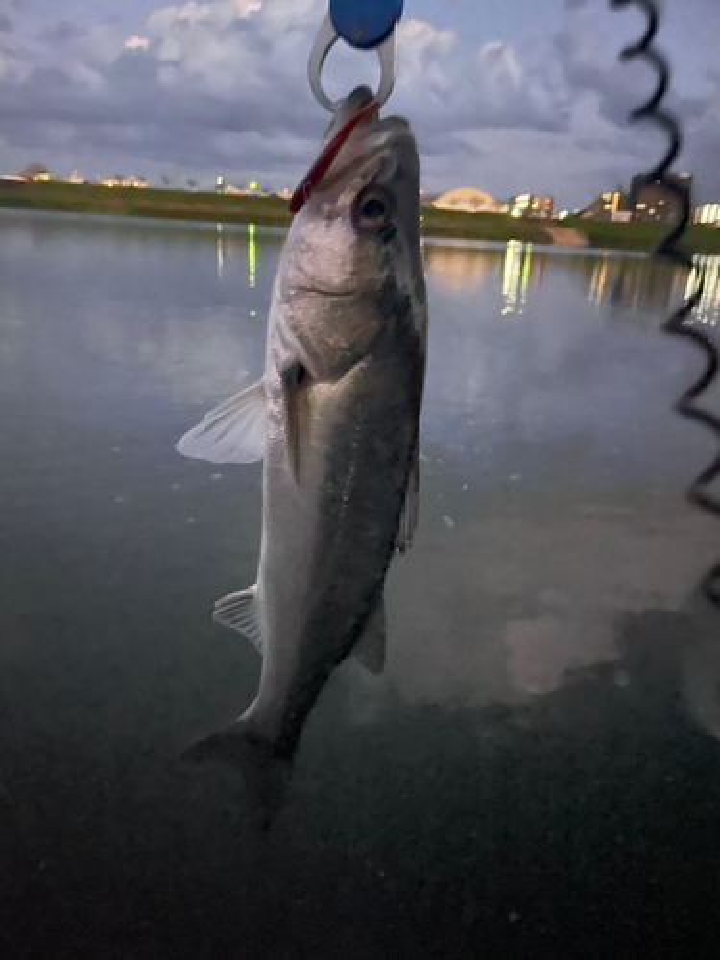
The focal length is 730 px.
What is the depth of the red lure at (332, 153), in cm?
32.2
